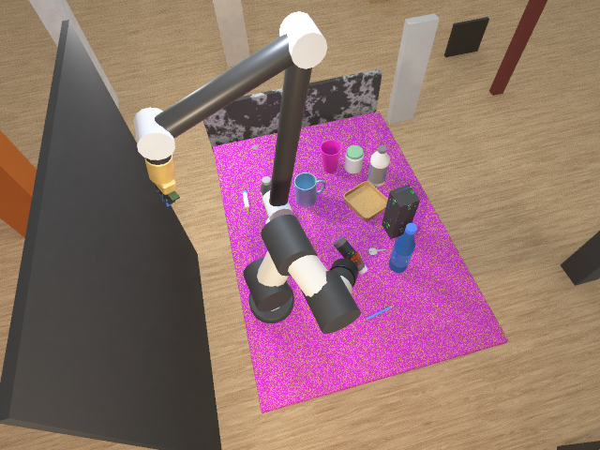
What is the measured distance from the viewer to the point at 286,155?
3.408 feet

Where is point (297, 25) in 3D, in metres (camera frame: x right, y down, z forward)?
(-0.005, -0.408, 0.782)

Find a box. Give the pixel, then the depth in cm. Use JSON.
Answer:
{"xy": [399, 210], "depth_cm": 118.5}

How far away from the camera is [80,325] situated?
76.8 centimetres

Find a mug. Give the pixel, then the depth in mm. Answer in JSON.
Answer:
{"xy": [309, 194], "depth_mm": 1364}

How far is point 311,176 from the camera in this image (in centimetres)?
138.4

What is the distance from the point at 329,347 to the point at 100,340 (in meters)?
0.614

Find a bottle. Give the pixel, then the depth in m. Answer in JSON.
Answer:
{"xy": [349, 252], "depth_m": 1.184}

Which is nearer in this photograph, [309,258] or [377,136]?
[309,258]

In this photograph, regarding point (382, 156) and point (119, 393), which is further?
point (382, 156)

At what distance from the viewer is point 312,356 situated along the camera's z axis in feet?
3.683

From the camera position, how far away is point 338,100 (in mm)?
1654

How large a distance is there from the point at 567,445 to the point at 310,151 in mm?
1632

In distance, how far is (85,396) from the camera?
2.389 feet

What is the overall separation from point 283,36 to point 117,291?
0.744m

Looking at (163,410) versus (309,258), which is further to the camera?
(163,410)

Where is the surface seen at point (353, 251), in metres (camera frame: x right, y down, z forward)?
(0.168, 0.083, 1.191)

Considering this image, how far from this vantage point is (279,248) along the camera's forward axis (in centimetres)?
92.8

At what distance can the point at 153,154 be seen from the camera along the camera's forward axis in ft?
2.796

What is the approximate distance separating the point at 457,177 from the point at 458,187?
87 millimetres
